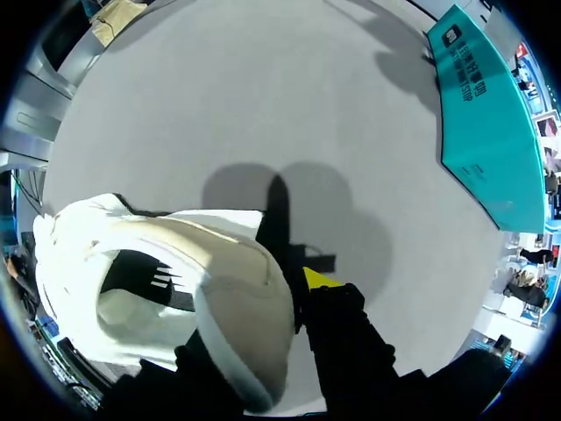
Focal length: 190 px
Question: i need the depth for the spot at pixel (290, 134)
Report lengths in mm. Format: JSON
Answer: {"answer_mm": 150}

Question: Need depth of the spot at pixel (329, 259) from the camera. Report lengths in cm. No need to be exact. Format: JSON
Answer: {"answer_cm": 15}

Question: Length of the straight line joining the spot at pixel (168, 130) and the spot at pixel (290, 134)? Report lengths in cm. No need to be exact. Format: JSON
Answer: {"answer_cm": 11}

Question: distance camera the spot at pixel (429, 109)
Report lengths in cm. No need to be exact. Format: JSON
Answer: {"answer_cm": 17}

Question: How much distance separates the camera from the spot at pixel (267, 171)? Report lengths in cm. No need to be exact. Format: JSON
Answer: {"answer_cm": 15}

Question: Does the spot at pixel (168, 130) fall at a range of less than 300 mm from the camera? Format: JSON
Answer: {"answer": true}

